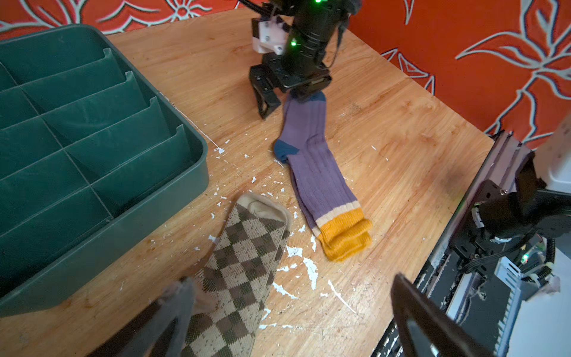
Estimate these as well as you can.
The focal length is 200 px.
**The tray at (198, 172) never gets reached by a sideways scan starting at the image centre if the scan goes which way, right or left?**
right

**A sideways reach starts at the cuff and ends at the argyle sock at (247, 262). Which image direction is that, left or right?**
left

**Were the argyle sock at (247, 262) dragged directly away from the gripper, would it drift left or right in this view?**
left

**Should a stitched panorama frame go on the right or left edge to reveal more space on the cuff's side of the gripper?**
right

